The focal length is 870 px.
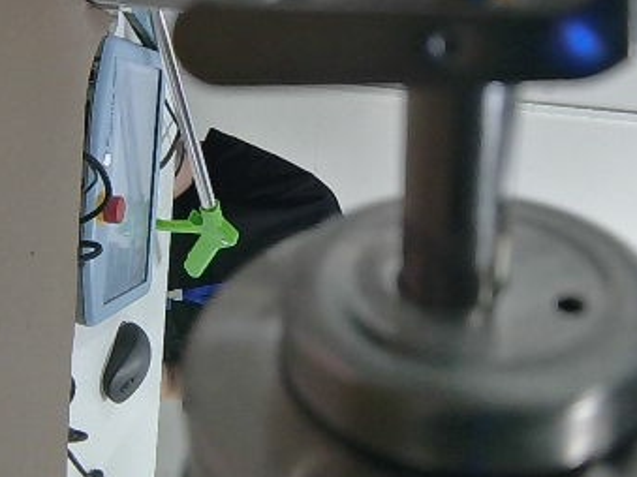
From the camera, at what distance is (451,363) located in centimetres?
12.2

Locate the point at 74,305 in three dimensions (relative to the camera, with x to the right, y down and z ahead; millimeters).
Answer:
(-173, 47, 625)

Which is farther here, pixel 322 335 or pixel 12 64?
pixel 12 64

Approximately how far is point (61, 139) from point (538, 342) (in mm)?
485

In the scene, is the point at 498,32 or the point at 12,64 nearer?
the point at 498,32

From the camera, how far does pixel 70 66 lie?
562 millimetres

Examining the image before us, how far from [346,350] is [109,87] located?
2.613 ft

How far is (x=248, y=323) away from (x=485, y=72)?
0.058m

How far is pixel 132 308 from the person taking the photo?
115.6 centimetres

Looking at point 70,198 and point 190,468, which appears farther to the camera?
point 70,198

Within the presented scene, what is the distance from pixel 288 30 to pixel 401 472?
6.8cm

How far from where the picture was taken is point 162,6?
1.823 feet

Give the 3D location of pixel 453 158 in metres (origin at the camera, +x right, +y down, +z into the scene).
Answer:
(0.020, -0.012, 0.128)

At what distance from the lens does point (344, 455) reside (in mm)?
124

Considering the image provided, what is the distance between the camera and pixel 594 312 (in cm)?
13.2

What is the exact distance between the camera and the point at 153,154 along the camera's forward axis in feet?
3.506

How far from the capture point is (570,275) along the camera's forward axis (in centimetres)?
14.1

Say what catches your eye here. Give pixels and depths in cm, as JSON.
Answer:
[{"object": "silver collar", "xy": [472, 397], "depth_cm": 11.7}]
